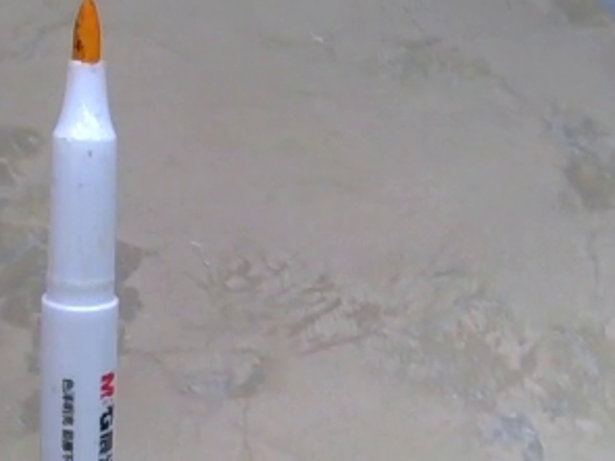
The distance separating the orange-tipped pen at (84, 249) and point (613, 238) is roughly 53 cm.
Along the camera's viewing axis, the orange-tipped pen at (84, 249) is 11 cm out.
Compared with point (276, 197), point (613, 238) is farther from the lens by 10 cm.
